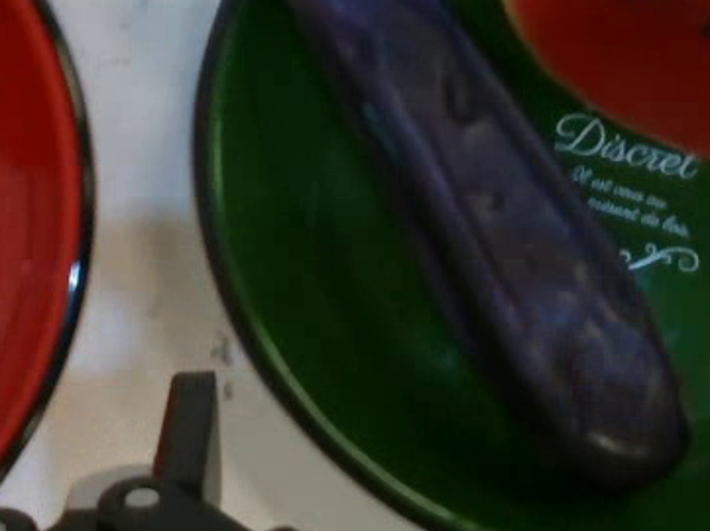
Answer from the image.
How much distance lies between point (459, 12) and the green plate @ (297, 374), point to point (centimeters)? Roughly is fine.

My estimate is 11 cm.

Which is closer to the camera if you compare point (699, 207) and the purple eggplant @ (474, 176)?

The purple eggplant @ (474, 176).

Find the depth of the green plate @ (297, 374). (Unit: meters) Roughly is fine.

About 0.31 m.

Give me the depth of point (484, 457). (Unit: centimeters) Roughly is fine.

Estimated at 33 cm.

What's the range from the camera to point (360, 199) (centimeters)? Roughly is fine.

Point (360, 199) sits about 34 cm away.

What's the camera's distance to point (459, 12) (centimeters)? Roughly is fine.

Point (459, 12) sits about 34 cm away.

